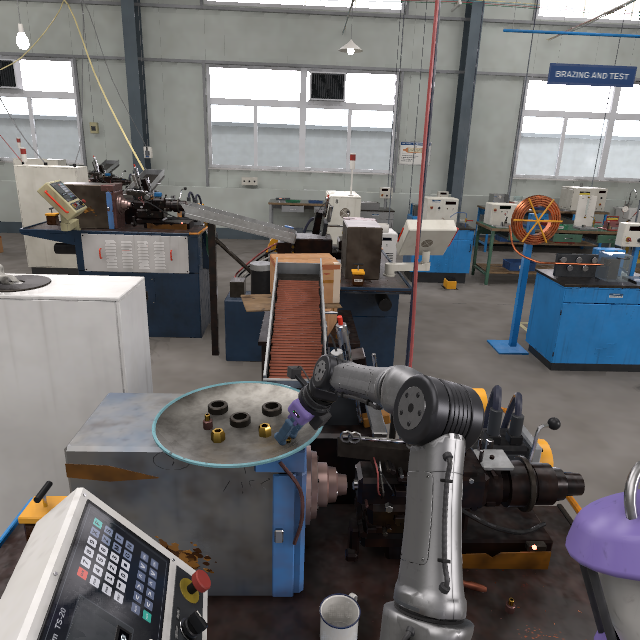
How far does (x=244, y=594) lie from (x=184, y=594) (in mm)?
370

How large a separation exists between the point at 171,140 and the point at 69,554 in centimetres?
1024.4

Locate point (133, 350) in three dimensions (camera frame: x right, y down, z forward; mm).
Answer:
(-731, 120, 2043)

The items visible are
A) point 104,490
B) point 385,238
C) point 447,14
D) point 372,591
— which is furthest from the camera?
point 447,14

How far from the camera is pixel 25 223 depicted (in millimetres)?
6193

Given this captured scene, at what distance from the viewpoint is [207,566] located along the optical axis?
1.205 m

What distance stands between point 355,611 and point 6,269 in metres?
7.901

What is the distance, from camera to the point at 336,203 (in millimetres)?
5392

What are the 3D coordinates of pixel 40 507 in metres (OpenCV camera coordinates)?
(-0.726, 0.487, 1.354)

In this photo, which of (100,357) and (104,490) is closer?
(104,490)

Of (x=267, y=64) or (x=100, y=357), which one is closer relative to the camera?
(x=100, y=357)

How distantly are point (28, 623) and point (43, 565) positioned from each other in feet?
0.338

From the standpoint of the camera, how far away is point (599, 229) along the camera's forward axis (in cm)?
745.7

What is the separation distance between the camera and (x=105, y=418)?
3.990ft

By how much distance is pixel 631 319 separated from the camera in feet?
14.487

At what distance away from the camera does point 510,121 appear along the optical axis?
10.049 metres

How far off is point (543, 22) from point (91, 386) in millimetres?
10600

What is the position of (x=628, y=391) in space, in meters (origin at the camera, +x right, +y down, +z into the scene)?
(2.515, 0.583, 4.248)

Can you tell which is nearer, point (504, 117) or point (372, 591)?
point (372, 591)

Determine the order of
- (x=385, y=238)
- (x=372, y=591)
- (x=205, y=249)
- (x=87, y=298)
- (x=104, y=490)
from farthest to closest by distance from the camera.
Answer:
(x=385, y=238) > (x=205, y=249) > (x=87, y=298) > (x=372, y=591) > (x=104, y=490)

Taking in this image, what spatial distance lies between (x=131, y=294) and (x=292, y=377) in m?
1.159

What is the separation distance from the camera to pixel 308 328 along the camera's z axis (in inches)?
82.69

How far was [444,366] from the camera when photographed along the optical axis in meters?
4.616
